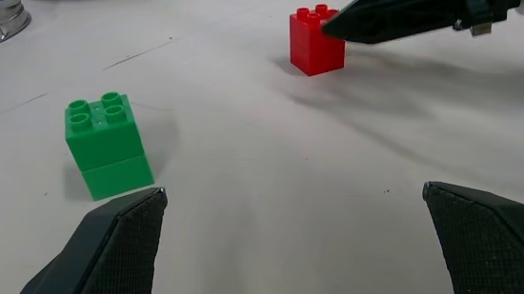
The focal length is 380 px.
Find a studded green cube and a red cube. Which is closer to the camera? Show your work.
Studded green cube: at (103, 137), depth ≈ 16.7 cm
Red cube: at (316, 53), depth ≈ 26.4 cm
Compare the depths: 16.7 < 26.4
Answer: studded green cube
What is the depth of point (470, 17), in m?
0.19
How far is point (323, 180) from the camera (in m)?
0.19
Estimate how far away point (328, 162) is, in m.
0.20
